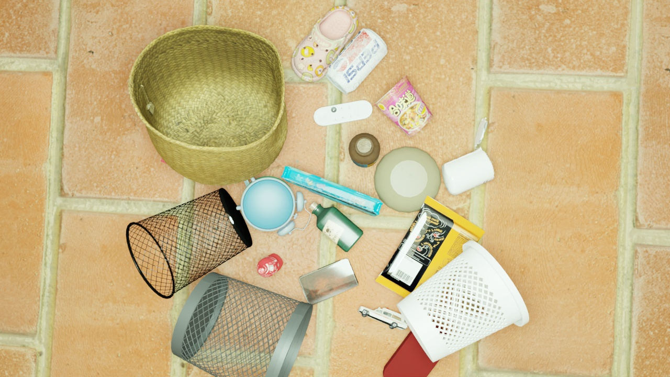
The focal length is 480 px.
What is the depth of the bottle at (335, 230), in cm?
108.0
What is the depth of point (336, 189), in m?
1.044
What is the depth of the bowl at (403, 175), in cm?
107.5
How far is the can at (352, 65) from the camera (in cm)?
107.6
